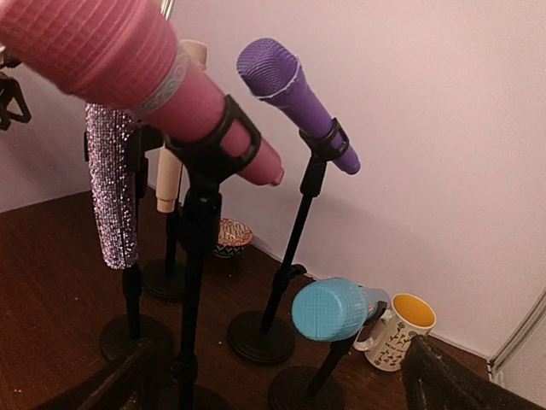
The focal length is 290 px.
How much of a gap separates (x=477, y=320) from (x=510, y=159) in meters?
0.361

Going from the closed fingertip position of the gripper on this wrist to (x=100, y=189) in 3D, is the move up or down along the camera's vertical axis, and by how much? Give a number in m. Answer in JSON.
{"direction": "up", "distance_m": 0.066}

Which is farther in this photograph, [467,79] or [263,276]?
[263,276]

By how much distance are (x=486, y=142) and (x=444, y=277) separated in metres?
0.292

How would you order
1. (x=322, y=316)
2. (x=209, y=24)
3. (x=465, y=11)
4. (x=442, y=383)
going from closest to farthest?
(x=442, y=383)
(x=322, y=316)
(x=465, y=11)
(x=209, y=24)

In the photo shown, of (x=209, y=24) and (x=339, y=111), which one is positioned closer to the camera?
(x=339, y=111)

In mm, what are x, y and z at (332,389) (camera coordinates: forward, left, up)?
(356, -80, -271)

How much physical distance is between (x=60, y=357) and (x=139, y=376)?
0.359 meters

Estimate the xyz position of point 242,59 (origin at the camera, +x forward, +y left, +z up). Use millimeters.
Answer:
(205, 27, 111)

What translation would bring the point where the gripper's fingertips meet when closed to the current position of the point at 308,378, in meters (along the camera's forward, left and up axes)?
(0.275, -0.044, -0.201)

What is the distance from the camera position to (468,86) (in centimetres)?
43.7

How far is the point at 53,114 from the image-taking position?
22.33 inches

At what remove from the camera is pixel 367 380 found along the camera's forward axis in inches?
15.72

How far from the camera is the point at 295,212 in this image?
2.208 ft

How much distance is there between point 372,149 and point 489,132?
245 mm

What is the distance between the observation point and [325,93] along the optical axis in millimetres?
577

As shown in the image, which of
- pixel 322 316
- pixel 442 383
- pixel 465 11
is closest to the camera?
pixel 442 383

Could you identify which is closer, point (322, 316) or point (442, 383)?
point (442, 383)

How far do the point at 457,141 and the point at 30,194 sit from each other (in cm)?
101.5

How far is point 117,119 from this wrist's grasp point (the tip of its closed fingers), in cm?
18.9

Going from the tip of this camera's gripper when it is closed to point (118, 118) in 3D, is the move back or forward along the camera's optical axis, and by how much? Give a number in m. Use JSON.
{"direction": "forward", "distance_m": 0.091}

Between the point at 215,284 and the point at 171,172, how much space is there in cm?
26.3

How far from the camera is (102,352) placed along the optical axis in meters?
0.310

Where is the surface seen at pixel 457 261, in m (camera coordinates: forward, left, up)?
(0.517, -0.377, -0.122)

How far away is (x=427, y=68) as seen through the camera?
467 millimetres

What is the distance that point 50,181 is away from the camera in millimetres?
626

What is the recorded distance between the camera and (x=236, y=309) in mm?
491
